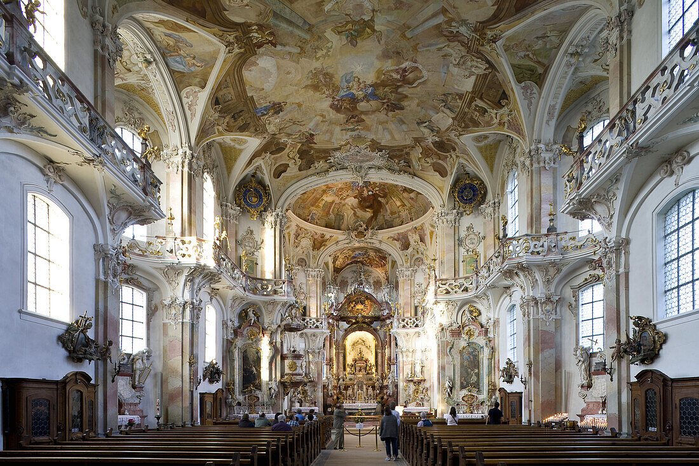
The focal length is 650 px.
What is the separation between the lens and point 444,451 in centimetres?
1152

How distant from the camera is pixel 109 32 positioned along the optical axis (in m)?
17.5

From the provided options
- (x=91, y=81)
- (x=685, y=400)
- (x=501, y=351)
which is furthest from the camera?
(x=501, y=351)

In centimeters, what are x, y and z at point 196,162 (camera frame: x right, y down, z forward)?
(-620, -285, 2639)

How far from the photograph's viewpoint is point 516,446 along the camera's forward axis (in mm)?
11125

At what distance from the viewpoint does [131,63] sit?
2245 centimetres

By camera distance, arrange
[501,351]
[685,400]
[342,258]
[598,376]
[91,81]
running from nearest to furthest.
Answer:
[685,400] < [91,81] < [598,376] < [501,351] < [342,258]

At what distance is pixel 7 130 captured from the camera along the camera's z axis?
12320 mm

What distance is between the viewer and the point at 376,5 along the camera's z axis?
21.8 meters

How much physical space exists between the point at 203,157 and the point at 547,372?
54.5 feet

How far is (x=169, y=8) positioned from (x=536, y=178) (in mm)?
14190

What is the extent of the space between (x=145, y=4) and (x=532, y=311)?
16.6 metres

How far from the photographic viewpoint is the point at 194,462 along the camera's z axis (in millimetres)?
9039

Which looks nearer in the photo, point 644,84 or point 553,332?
point 644,84

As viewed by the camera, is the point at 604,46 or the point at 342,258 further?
the point at 342,258

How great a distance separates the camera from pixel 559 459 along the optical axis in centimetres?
885

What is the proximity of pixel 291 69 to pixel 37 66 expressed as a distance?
556 inches

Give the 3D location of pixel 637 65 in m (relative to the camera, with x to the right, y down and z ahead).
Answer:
(7.00, -4.06, 15.88)

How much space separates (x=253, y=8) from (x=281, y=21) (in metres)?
1.34

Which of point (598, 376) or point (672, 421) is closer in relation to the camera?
point (672, 421)

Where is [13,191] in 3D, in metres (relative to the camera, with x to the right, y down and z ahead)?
(-6.84, -0.85, 13.27)

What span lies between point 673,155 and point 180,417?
18585 millimetres

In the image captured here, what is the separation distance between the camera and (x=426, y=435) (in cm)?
1452
